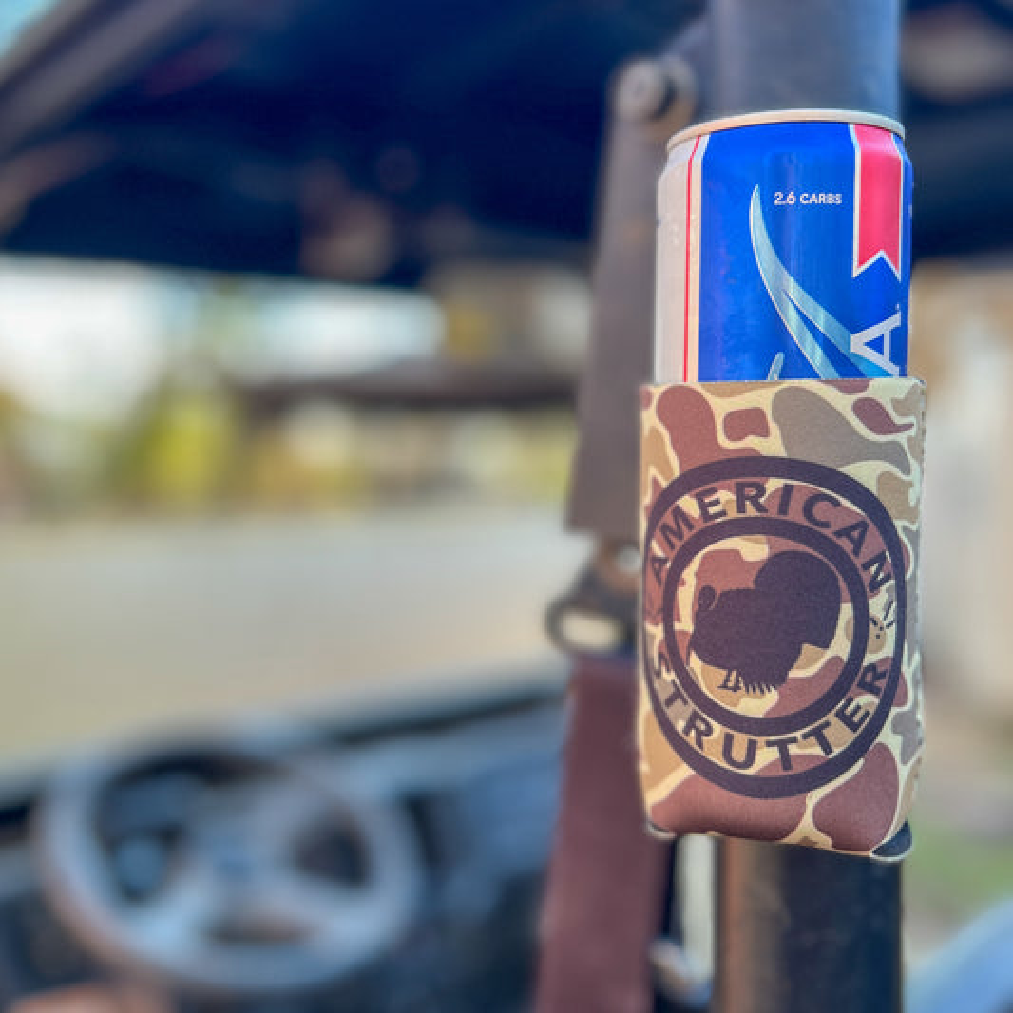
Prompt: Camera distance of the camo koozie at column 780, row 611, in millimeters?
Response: 399 mm, roughly.

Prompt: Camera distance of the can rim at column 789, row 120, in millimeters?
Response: 399 mm, roughly.

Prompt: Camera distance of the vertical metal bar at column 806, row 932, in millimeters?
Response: 442 mm, roughly.

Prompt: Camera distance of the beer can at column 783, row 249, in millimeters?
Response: 399 mm, roughly.

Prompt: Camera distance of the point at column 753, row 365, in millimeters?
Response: 402 mm, roughly.

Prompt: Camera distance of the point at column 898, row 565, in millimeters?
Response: 400 mm, roughly.

